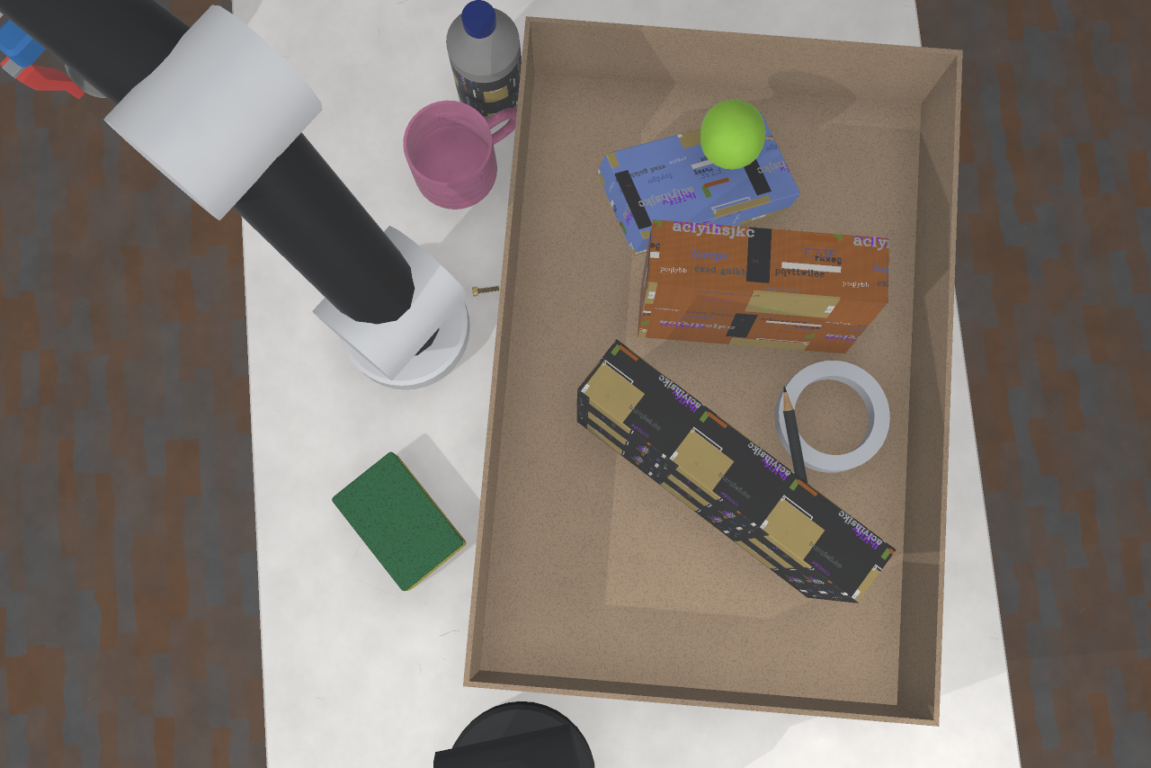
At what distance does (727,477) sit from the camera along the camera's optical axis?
0.954 meters

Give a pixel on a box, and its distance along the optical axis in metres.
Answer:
[691,186], 1.136 metres

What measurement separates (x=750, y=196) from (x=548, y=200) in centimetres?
20.1

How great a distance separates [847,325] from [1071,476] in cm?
91.1

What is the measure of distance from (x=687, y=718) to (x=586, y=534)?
0.195 metres

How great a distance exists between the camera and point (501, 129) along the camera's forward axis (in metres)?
1.193

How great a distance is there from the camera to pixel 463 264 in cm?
119.7

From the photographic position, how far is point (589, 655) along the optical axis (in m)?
1.136

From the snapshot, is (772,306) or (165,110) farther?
(772,306)

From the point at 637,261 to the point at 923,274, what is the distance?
0.900 ft

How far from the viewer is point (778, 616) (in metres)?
1.142

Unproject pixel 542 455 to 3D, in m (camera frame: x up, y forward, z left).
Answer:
(-0.069, 1.165, 0.032)

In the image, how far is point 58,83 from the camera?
3.475ft

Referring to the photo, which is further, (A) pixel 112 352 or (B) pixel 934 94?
(A) pixel 112 352

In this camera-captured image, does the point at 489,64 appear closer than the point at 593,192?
Yes

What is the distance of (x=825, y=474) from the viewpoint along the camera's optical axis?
1.163 metres

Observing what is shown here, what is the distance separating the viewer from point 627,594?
45.08 inches

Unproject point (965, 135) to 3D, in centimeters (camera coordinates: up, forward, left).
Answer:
(39.1, 190.5, -61.3)
